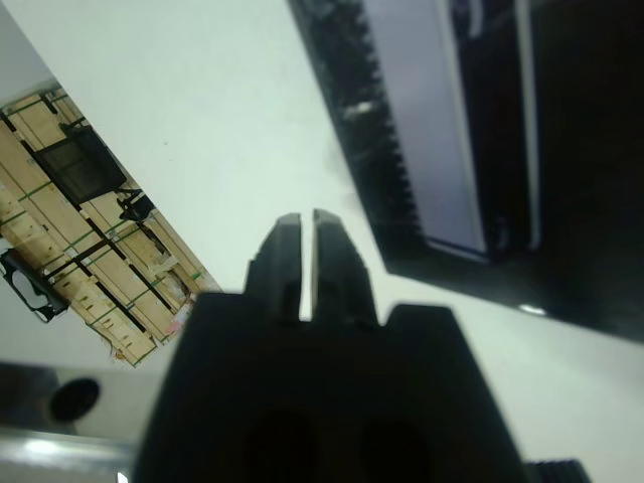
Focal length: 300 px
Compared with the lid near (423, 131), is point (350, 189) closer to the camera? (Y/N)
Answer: N.
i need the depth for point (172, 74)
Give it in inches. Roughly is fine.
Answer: Around 6 inches.
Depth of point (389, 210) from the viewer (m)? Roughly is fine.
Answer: Around 0.06 meters.
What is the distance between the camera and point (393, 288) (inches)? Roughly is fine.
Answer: Around 5 inches.
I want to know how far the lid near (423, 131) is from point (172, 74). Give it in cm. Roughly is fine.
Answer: Around 16 centimeters.
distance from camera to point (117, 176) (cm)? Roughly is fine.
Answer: Around 208 centimeters.
